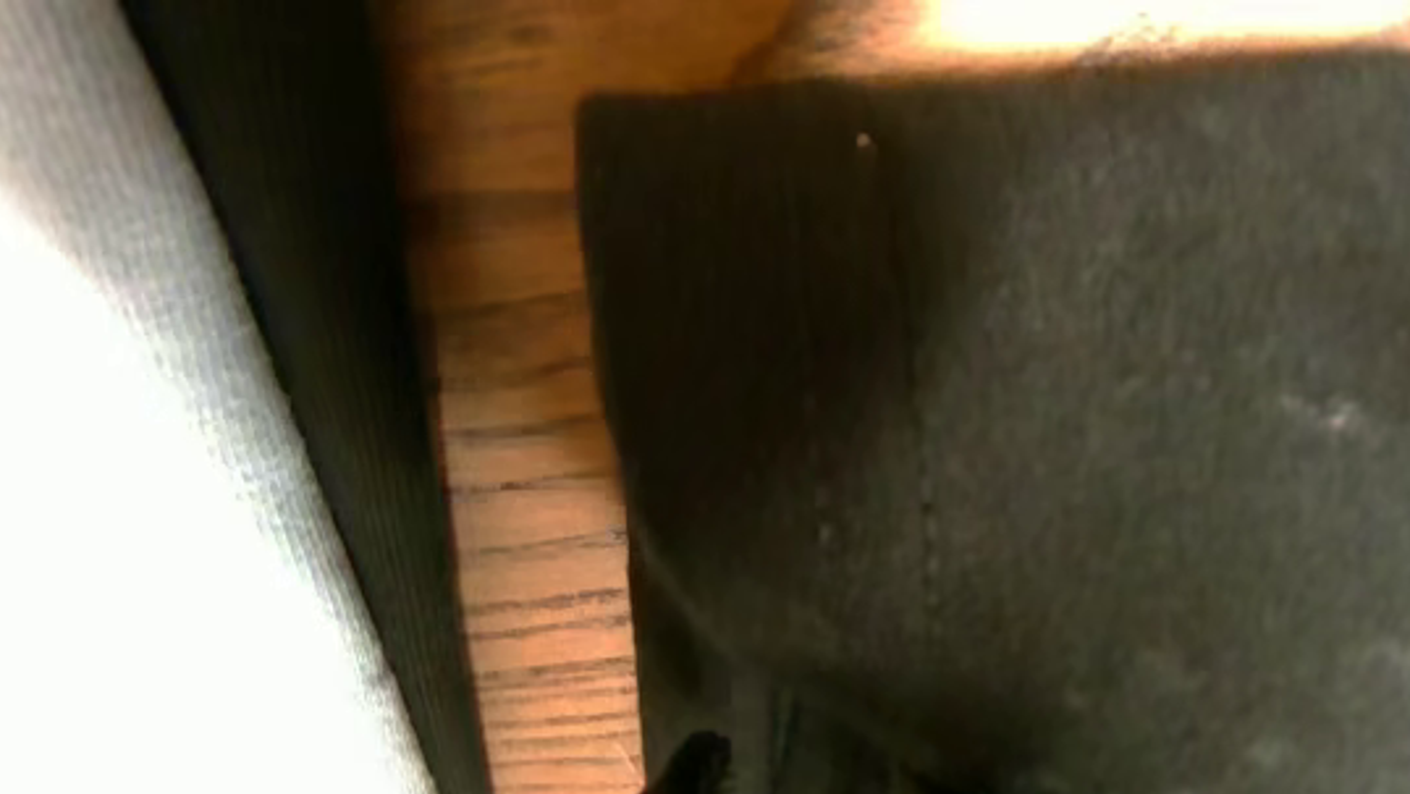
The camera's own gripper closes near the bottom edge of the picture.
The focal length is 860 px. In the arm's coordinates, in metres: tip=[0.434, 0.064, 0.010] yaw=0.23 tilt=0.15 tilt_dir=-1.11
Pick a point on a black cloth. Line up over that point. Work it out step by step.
Black cloth: pixel (1125, 365)
Where the gripper would land: (808, 749)
Gap right in the picture ≈ 0.030 m
Gap up in the picture ≈ 0.045 m
Picture right, in the arm's axes = (cos(yaw), sin(yaw)) = (cos(0.23), sin(0.23)) = (0.974, 0.228)
Picture up, in the arm's axes = (-sin(yaw), cos(yaw)) = (-0.228, 0.974)
Move = gap right × picture right + gap up × picture up = 0.030 × (0.974, 0.228) + 0.045 × (-0.228, 0.974) = (0.019, 0.051) m
New position = tip + move = (0.434, 0.064) + (0.019, 0.051) = (0.453, 0.115) m
Distance to move = √(0.019² + 0.051²) = 0.054 m
Lined up already (within 0.02 m)? 0.054 ≥ 0.02, so no
